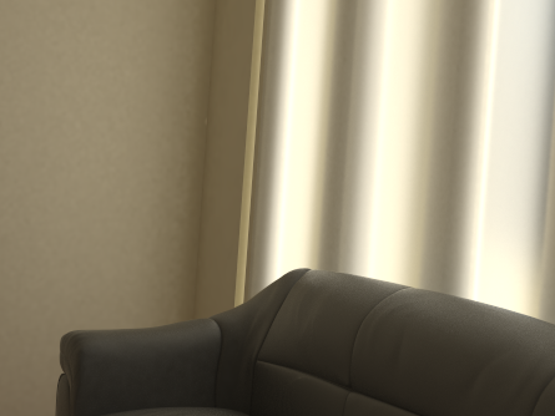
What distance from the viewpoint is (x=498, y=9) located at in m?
3.44

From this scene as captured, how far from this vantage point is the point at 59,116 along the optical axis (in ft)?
15.1

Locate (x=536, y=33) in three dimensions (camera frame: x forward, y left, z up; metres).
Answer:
(3.31, -0.75, 0.51)

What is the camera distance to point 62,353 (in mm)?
3644

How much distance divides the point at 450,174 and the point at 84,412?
4.58ft

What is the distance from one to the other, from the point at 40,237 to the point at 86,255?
0.23m

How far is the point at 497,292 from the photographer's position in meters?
3.45

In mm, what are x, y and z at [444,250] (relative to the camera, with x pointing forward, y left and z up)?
(3646, -528, -133)

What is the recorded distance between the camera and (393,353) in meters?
3.21

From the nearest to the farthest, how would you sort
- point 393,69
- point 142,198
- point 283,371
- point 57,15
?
1. point 283,371
2. point 393,69
3. point 57,15
4. point 142,198

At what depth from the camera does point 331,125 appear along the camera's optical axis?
13.6ft

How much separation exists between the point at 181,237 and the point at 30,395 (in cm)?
95

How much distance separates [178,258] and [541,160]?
2110 mm

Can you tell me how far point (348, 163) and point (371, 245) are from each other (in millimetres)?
318

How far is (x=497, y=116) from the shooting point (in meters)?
3.45

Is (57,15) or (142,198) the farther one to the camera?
(142,198)

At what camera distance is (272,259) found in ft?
14.7

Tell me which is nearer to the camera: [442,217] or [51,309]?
[442,217]

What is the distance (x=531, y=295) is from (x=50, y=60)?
224 cm

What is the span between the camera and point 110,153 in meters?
4.74

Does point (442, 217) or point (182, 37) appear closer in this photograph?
point (442, 217)

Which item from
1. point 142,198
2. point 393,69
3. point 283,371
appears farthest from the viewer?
point 142,198

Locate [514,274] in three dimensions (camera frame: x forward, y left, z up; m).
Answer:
(3.39, -0.69, -0.19)
